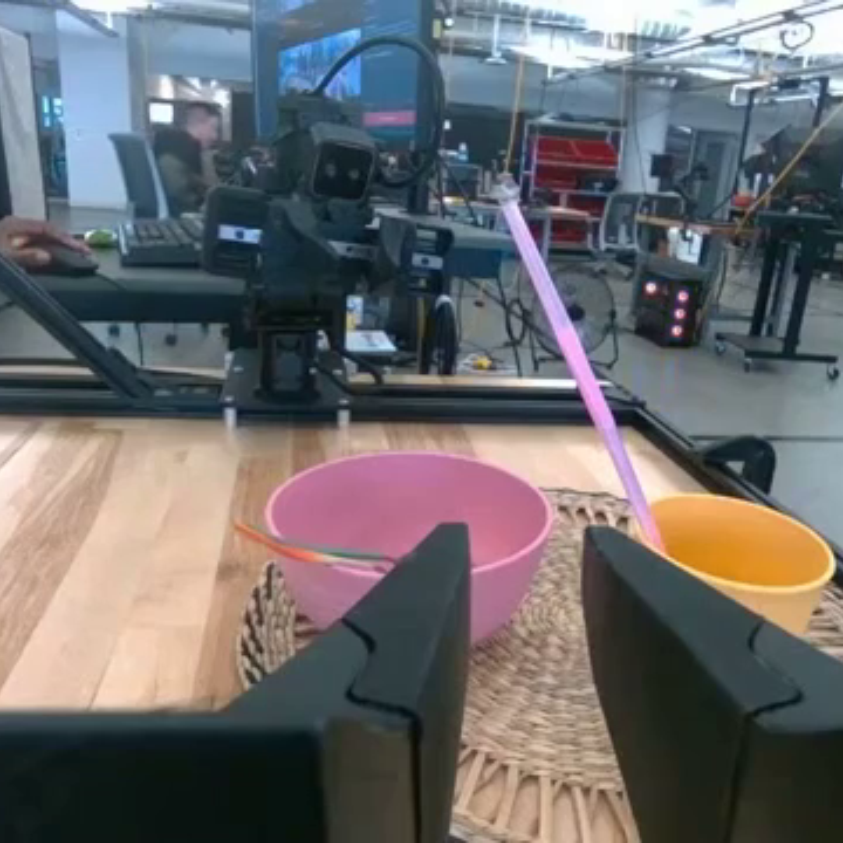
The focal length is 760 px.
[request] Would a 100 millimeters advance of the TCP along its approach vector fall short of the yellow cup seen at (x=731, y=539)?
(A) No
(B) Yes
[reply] B
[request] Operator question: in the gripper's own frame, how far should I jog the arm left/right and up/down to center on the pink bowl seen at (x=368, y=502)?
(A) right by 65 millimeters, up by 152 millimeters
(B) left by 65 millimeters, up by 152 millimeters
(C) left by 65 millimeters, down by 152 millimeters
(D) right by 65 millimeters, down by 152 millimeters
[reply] C
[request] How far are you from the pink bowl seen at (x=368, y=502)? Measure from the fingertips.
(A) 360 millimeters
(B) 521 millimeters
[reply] A
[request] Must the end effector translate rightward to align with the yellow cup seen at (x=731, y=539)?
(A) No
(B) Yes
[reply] B
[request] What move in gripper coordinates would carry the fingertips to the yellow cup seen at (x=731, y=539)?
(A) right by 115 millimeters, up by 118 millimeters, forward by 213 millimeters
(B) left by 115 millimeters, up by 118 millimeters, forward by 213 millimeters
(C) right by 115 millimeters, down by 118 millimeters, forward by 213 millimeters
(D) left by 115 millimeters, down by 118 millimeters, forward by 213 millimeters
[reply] C
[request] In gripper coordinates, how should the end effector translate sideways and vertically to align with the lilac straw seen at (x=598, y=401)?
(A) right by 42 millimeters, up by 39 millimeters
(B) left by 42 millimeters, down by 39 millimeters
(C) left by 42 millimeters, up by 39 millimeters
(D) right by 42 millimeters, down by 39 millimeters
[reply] D
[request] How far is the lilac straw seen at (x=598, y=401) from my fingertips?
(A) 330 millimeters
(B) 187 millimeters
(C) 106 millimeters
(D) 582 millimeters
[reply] B
